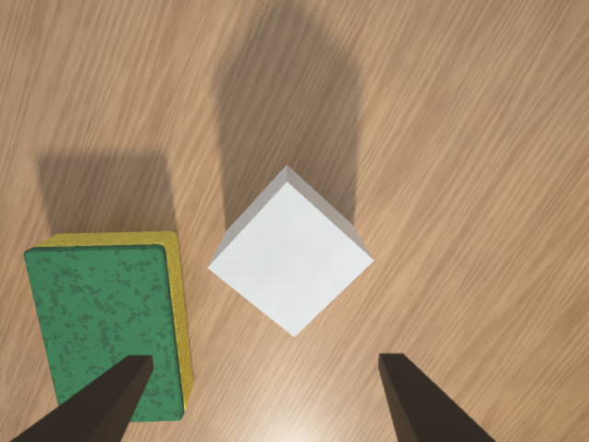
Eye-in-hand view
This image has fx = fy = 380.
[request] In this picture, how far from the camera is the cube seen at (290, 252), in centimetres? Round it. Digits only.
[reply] 17
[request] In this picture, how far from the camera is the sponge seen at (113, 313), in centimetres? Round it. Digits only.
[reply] 21
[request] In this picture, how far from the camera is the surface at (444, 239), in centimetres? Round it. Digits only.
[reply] 23
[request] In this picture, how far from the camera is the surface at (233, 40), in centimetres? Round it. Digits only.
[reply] 20
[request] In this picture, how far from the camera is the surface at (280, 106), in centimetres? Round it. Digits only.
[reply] 21
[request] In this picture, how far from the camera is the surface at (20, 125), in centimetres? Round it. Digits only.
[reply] 21
